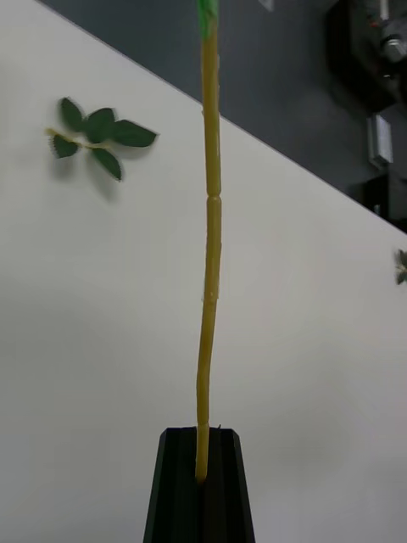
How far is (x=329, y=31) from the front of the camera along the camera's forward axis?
8.020 ft

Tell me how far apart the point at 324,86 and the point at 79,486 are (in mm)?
2687

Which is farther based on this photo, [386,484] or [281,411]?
[386,484]

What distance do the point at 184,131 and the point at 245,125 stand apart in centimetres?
141.4

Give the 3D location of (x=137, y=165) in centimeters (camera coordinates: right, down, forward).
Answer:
(-8.1, -13.4, 42.0)

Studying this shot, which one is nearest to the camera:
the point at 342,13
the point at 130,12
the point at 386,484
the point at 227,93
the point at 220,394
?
the point at 220,394

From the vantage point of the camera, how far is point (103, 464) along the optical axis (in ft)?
1.098

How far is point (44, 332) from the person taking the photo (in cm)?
32.4

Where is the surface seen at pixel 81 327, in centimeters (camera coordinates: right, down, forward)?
(-12.5, 5.9, 34.6)

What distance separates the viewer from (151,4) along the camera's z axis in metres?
1.481

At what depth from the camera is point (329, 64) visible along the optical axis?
2378 mm

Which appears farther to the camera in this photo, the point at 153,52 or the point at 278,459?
the point at 153,52

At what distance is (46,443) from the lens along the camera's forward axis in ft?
1.010

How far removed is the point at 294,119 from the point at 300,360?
188.3 cm

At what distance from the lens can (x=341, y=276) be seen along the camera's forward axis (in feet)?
2.160

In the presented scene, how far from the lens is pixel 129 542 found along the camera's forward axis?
337 millimetres

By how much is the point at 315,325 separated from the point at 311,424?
162 mm

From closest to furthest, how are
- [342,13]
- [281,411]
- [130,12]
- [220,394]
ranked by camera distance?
[220,394], [281,411], [130,12], [342,13]

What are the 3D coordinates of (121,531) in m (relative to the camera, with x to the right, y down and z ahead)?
(-0.081, 0.265, 0.334)

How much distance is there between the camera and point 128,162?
0.413 m

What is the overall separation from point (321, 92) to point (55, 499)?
263.5cm

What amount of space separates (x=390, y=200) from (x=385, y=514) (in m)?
2.070

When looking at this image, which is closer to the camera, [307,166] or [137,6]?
[137,6]
